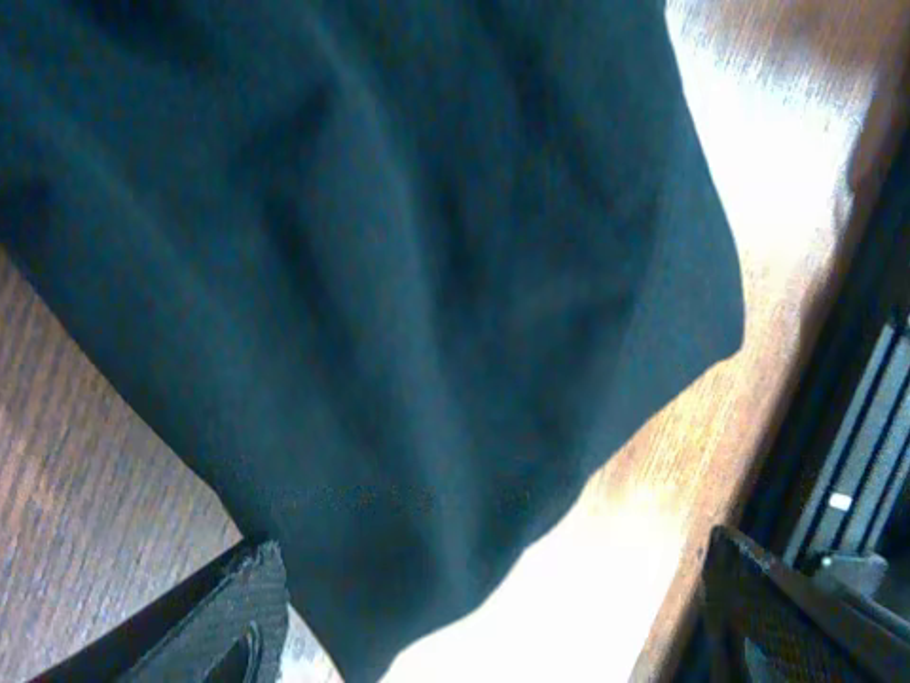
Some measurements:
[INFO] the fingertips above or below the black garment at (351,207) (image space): below
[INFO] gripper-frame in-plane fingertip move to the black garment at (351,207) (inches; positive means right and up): (-1.0, 1.8)
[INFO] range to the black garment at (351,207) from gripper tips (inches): 2.5
